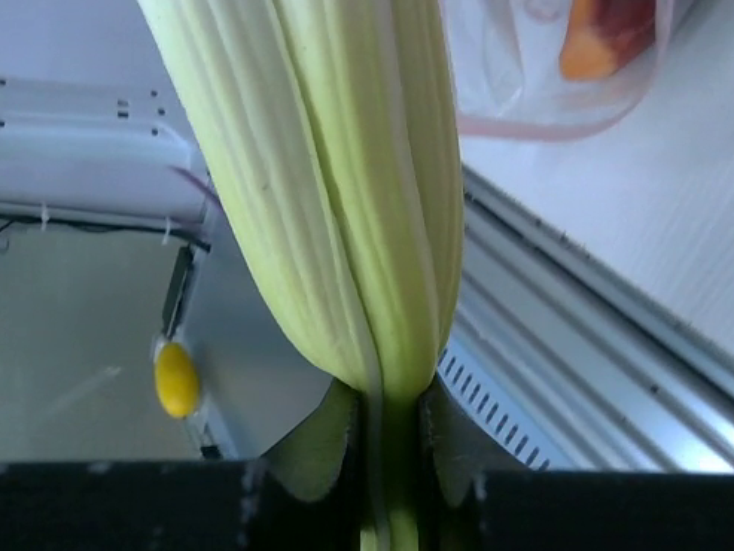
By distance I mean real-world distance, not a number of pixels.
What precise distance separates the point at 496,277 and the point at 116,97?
346mm

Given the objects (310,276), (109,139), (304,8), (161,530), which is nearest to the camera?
(161,530)

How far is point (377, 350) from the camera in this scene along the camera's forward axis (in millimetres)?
124

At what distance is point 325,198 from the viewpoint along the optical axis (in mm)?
117

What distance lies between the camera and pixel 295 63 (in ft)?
0.350

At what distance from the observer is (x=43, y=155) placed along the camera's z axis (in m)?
0.489

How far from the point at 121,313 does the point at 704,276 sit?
915 millimetres

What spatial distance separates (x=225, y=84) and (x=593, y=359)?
0.329 m

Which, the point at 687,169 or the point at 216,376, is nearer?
the point at 687,169

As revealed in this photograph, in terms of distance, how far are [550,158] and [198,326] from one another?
710 mm

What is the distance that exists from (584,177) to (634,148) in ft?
0.128

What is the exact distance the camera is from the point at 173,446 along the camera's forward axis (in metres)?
1.112

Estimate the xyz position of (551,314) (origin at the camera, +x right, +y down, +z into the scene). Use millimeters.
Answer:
(129, 28, 401)

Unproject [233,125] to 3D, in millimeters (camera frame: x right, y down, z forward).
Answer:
(-25, -28, 112)

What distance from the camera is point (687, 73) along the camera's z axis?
32.5 cm

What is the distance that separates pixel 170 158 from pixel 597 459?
0.424m

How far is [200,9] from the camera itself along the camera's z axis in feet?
0.334

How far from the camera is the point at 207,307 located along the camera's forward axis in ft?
3.057

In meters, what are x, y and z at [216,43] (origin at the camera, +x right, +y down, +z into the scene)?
(-0.026, -0.040, 0.104)

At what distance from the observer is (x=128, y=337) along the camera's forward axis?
102.6cm

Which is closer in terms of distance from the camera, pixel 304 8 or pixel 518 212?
pixel 304 8

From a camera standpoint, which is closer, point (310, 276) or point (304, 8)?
point (304, 8)

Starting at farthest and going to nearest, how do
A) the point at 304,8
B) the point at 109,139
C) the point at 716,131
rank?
the point at 109,139 → the point at 716,131 → the point at 304,8
